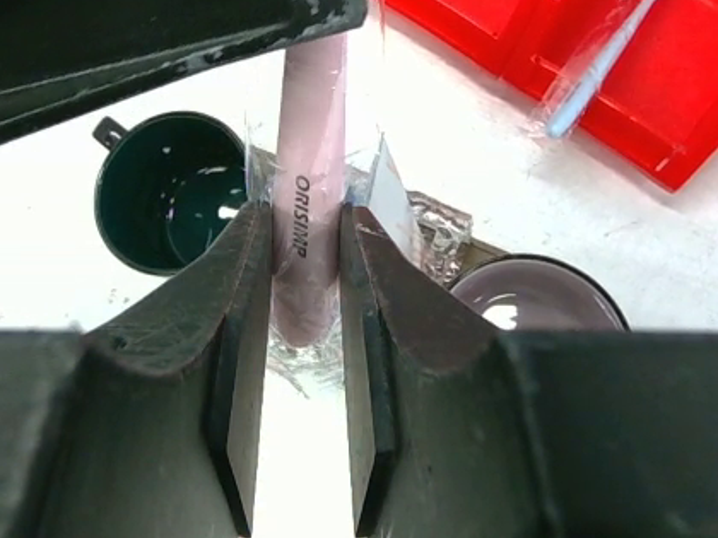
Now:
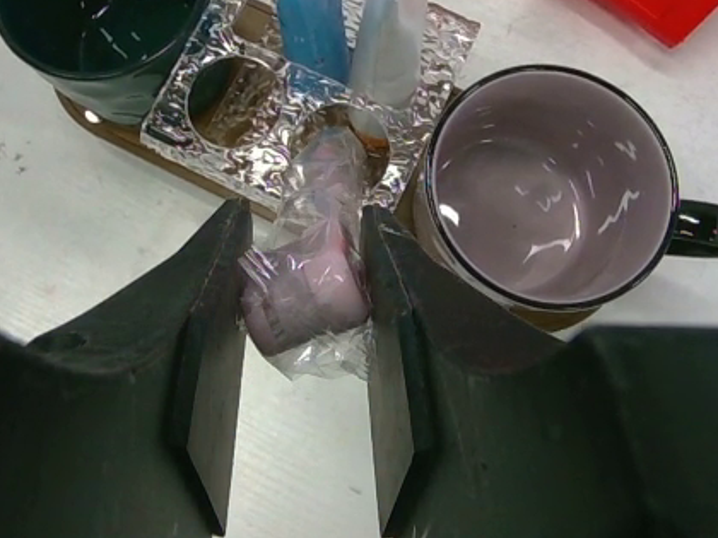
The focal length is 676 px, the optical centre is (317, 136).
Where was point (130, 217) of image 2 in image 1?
hidden
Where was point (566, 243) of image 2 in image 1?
hidden
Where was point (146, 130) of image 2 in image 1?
hidden
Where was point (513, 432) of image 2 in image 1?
on the gripper
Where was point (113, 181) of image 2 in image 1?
hidden
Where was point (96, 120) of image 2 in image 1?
hidden
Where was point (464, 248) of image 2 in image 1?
hidden
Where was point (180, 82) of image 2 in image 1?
hidden
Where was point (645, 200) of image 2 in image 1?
hidden
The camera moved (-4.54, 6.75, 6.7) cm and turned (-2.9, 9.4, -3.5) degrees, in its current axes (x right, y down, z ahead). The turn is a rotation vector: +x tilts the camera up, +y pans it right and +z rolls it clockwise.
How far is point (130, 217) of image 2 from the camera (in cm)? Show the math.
Match in image 1: hidden, so can't triangulate
Estimated depth ≈ 35.4 cm
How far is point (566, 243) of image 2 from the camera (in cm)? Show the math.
Match in image 1: hidden, so can't triangulate
Estimated depth ≈ 30.7 cm
